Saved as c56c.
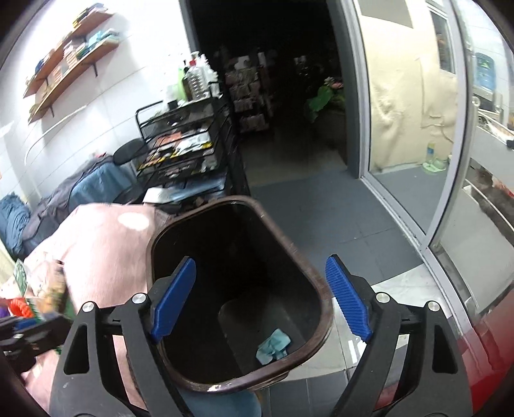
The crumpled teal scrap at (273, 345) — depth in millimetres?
approximately 374 mm
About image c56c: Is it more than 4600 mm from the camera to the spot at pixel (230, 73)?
nope
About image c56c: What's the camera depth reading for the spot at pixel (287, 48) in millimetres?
approximately 2278 mm
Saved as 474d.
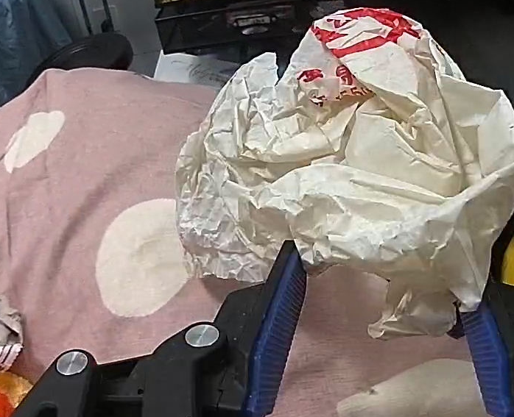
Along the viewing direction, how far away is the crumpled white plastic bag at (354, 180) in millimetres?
approximately 105 mm
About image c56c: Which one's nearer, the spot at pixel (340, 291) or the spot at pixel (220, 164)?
the spot at pixel (340, 291)
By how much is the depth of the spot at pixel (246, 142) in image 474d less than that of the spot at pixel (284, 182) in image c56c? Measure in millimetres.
1535 mm
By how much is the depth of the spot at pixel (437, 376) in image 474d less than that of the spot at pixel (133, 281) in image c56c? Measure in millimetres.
61 mm
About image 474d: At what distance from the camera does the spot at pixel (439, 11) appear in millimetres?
approximately 2014 mm
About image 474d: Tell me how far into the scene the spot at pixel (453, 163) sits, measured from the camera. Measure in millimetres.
approximately 101 mm
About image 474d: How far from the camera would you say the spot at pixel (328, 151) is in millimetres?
approximately 115 mm
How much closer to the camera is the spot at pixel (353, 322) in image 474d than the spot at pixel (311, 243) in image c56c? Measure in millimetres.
846 mm
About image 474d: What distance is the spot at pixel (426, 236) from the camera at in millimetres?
approximately 89 mm
